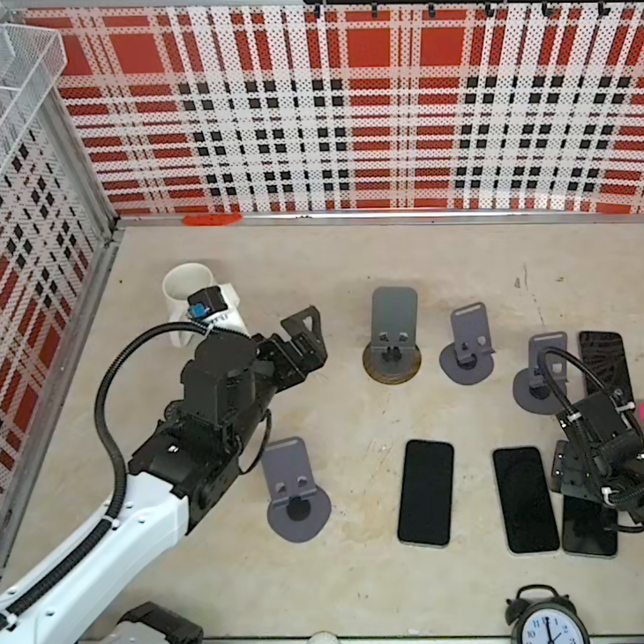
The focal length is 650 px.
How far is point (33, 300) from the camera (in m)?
1.039
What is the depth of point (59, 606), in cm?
45.3
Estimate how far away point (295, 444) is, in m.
0.825
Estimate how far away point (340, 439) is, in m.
0.951
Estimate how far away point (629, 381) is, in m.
1.000
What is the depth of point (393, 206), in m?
1.290
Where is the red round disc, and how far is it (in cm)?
(203, 220), 127.3 cm
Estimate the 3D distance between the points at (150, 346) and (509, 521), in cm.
51.6
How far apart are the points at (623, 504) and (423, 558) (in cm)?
30.1
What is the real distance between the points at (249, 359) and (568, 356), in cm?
42.4
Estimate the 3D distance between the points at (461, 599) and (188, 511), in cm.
41.2
